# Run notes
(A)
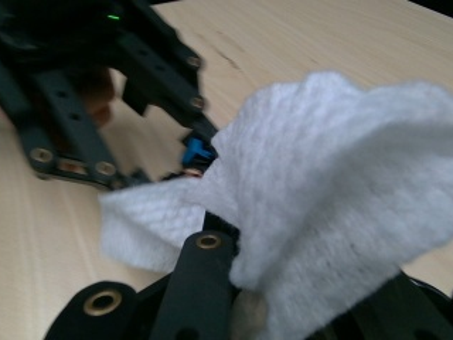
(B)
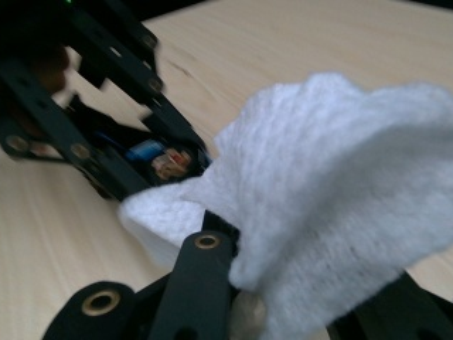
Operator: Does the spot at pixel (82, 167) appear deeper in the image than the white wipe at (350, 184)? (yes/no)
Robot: yes
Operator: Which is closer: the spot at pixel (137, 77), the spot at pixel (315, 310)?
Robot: the spot at pixel (315, 310)
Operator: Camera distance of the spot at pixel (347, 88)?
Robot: 2.7 inches
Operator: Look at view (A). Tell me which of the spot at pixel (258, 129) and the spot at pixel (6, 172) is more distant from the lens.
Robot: the spot at pixel (6, 172)
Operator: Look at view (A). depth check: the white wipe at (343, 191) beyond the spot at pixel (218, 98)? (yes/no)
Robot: no
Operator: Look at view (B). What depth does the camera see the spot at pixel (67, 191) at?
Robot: 9.5 inches
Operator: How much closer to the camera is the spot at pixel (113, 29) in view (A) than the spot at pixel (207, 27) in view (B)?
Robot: 13.1 inches
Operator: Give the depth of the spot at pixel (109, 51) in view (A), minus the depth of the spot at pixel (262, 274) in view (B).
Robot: 3.0 inches
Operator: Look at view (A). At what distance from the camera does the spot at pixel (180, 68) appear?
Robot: 6.2 inches
